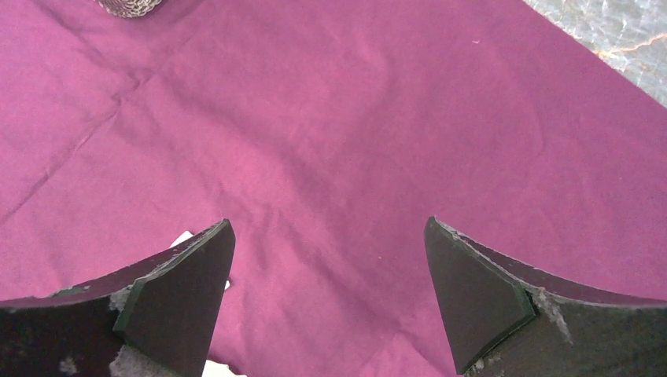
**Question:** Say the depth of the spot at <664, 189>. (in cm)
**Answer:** Approximately 29.3 cm

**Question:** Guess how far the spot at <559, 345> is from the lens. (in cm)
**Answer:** Approximately 6.2 cm

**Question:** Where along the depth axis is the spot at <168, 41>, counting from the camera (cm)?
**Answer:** Approximately 31.2 cm

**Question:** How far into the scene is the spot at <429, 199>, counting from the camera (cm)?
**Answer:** Approximately 29.1 cm

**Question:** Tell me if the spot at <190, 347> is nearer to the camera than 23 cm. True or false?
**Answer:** True

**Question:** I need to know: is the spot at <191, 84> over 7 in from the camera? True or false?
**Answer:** True

